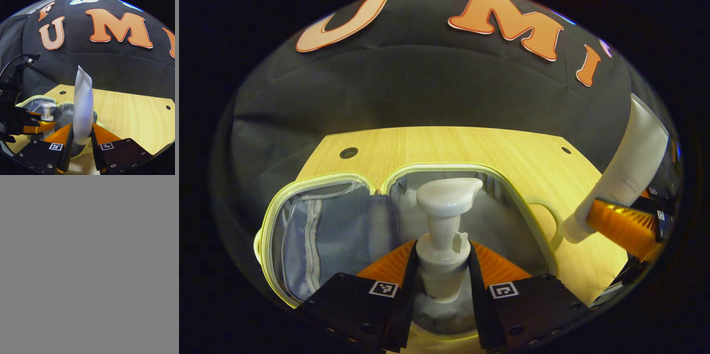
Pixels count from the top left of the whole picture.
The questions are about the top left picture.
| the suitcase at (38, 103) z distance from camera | 420 millimeters |
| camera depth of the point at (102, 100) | 497 millimeters |
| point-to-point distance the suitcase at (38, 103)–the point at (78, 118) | 441 millimeters |
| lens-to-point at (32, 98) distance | 419 millimeters |
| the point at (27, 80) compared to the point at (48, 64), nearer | the point at (48, 64) |
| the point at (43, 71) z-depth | 670 millimeters |
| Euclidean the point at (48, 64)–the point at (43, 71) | 129 millimeters |
